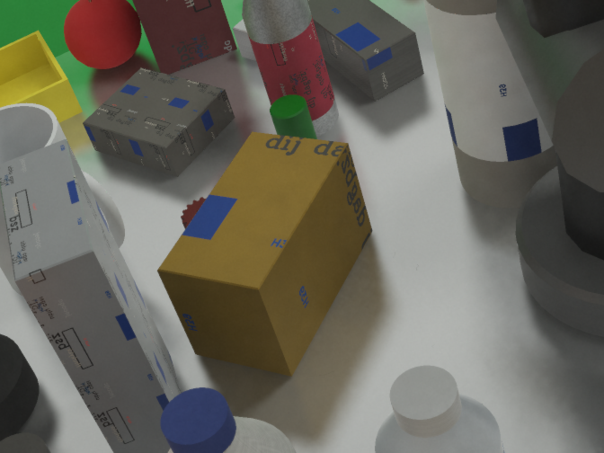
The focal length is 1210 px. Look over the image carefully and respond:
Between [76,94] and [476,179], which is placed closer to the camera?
[476,179]

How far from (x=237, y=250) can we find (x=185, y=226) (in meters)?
0.125

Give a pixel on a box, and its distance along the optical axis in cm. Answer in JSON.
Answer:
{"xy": [268, 252], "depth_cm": 68.7}

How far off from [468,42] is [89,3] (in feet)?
1.309

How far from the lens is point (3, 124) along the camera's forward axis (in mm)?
812

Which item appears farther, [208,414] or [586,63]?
[586,63]

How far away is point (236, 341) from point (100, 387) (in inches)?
4.67

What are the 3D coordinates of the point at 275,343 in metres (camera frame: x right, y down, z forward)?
(-0.015, 0.068, 0.700)

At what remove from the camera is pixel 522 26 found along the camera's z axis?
61.5cm

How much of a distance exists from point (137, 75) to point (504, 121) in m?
0.332

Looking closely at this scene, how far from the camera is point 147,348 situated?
2.092ft

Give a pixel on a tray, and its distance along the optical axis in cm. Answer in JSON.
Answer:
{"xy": [26, 76], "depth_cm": 102.9}

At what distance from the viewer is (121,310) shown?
59.1 centimetres

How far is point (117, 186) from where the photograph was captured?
35.15 inches

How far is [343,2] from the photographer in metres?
0.926

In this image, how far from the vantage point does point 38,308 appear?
575 mm

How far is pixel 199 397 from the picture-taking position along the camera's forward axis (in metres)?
0.517

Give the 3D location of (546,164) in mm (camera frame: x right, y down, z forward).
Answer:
(152, -38, 757)

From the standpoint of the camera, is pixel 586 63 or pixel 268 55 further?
pixel 268 55
